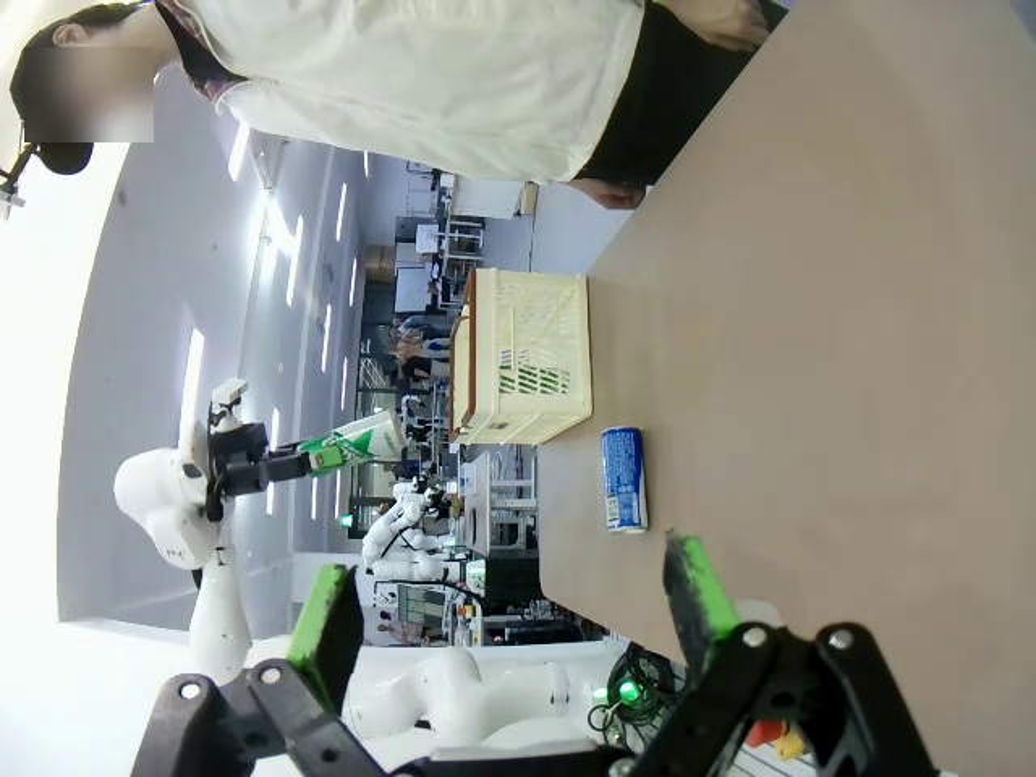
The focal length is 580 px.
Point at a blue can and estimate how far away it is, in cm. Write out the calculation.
Pixel: (620, 444)
Edges: (621, 427), (627, 531)
Apparent span = √((627 - 621)² + (531 - 427)²) = 104 px
Actual span ≈ 13.3 cm
Distance = focal length · actual span / apparent span = 580 · 13.3 / 104 = 74.2 cm
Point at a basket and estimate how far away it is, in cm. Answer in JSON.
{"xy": [520, 340], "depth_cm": 95.1}
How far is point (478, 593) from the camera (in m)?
2.603
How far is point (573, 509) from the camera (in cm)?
104.8
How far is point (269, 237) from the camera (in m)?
3.898
